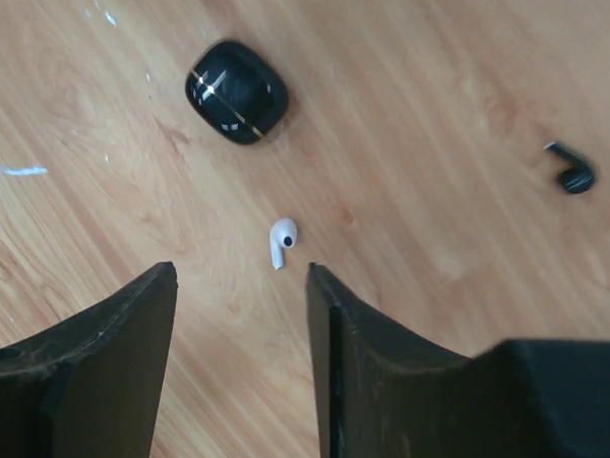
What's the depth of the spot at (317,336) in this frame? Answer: approx. 4.7 inches
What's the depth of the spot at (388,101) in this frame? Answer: approx. 9.8 inches
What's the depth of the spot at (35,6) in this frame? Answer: approx. 9.1 inches
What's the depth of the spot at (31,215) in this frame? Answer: approx. 10.1 inches
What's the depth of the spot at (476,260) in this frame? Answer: approx. 10.5 inches
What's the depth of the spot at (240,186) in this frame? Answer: approx. 10.1 inches
